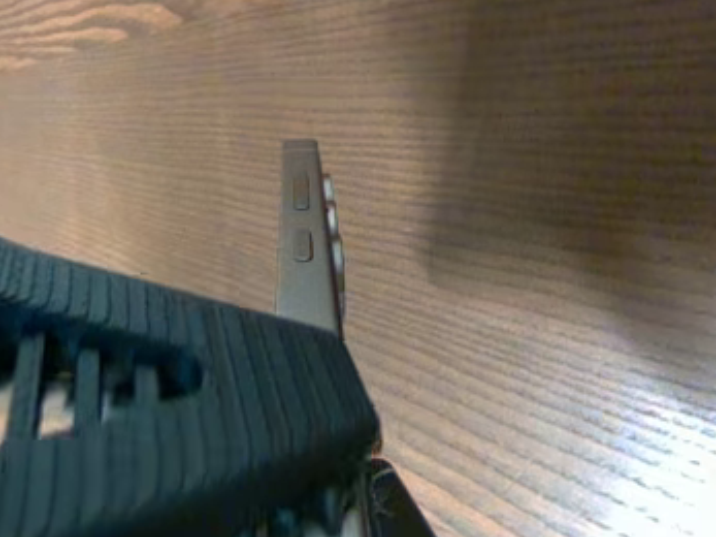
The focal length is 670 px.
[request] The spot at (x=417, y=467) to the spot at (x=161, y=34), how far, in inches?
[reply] 9 inches
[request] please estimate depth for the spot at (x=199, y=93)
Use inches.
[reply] 12 inches
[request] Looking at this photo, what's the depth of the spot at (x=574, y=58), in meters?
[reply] 0.18 meters
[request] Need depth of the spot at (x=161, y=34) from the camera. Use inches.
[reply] 13 inches
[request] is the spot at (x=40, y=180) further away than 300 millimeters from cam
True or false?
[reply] true
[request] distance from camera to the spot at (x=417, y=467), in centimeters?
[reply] 23 centimeters
